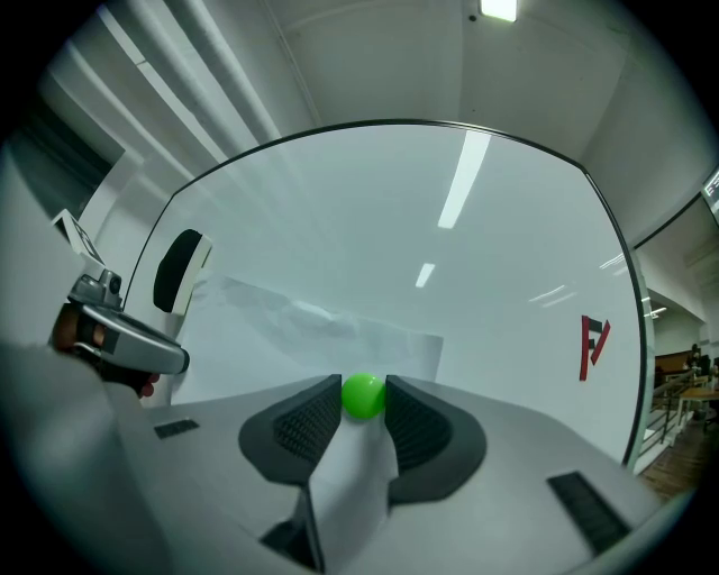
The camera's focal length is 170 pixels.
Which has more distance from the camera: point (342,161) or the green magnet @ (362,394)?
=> point (342,161)
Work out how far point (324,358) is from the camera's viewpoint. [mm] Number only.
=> 117
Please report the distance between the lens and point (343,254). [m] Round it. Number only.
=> 0.14
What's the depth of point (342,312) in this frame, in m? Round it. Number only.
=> 0.13
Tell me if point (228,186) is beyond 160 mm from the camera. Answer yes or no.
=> Yes.
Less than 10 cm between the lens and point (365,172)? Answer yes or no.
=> No.
